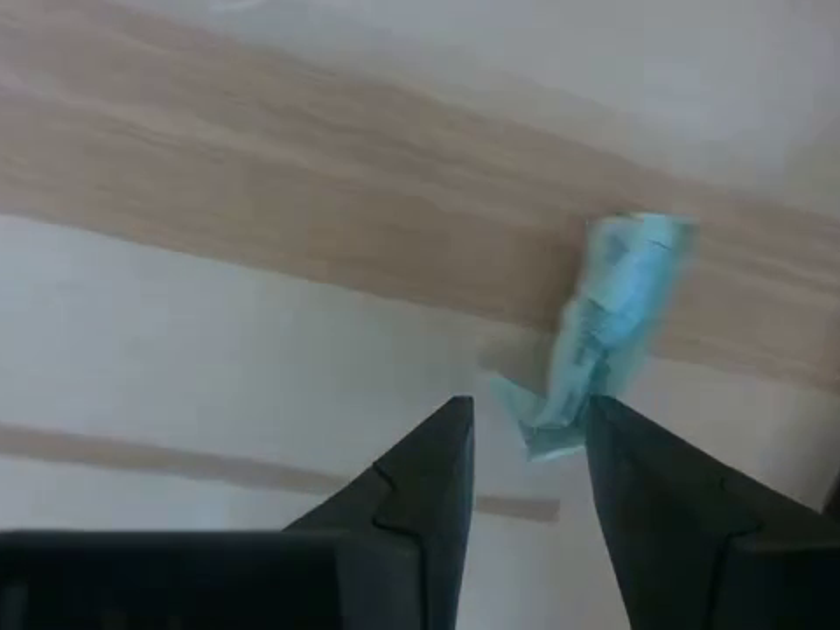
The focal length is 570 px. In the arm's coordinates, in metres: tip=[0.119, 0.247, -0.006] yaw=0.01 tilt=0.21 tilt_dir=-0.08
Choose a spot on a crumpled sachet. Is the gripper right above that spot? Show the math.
Crumpled sachet: pixel (532, 420)
Spot straight below the gripper: (520, 392)
Error right in the image: about 0.002 m
Error up in the image: about -0.006 m
Image right, in the arm's axes = (cos(yaw), sin(yaw)) = (cos(0.01), sin(0.01)) = (1.000, 0.010)
Image up, in the arm's axes = (-sin(yaw), cos(yaw)) = (-0.010, 1.000)
Move = error right * image right + error up * image up = 0.002 * (1.000, 0.010) + (-0.006) * (-0.010, 1.000) = (0.002, -0.006) m
Target = tip + move = (0.119, 0.247) + (0.002, -0.006) = (0.121, 0.241) m
Distance to move = sqrt(0.002^2 + (-0.006)^2) = 0.006 m
Lined up (within 0.02 m)? 0.006 < 0.02, so yes
